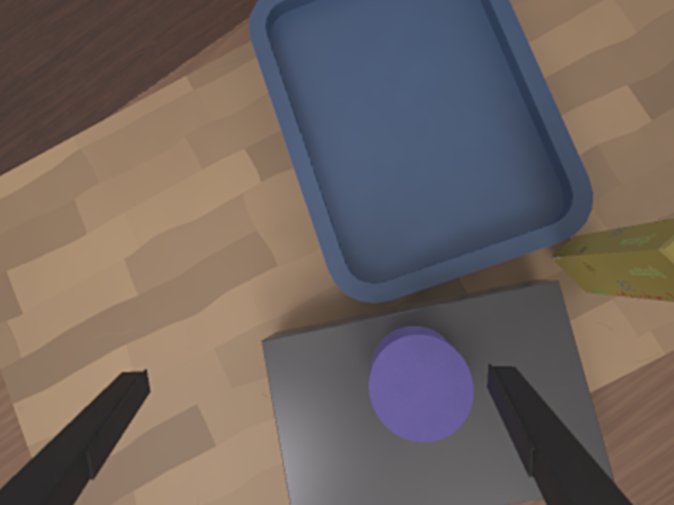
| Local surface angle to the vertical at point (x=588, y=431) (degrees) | 90 |
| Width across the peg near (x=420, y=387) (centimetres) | 3.2 |
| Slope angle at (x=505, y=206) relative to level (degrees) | 0 |
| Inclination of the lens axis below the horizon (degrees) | 84 |
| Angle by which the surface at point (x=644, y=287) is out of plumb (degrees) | 0 |
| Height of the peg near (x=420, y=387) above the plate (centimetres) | 2.3 |
